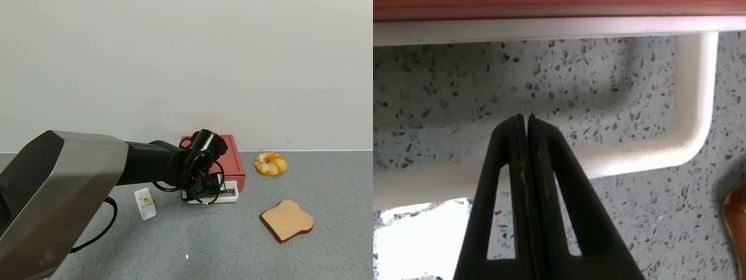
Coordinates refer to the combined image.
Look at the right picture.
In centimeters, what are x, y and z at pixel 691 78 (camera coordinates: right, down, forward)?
(4.8, -2.3, 15.7)

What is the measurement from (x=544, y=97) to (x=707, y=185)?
11.1cm

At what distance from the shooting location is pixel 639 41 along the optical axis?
19.4cm

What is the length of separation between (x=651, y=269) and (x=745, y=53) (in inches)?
4.90

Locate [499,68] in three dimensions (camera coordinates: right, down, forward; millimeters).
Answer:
(-25, -30, 165)

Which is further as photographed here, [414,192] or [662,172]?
[662,172]

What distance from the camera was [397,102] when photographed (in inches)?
5.82

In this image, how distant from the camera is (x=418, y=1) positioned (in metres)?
0.066

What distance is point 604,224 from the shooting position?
0.083m

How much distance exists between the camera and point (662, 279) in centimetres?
22.9

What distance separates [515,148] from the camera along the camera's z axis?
105mm

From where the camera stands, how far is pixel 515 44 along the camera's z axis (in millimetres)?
166

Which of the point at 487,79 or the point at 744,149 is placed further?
the point at 744,149

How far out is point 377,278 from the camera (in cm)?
15.6

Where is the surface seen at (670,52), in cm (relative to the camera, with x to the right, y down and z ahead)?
(5.2, -4.2, 20.4)

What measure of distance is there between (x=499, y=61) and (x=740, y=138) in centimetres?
14.5

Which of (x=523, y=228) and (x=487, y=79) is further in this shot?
(x=487, y=79)

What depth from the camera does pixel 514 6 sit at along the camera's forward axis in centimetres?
8.3

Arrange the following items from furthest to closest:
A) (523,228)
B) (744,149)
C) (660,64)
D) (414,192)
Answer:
(744,149) → (660,64) → (414,192) → (523,228)

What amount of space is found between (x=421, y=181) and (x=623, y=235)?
129 mm

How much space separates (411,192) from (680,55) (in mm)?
111

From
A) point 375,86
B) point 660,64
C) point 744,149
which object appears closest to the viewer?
point 375,86

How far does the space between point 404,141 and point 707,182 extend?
0.535 ft
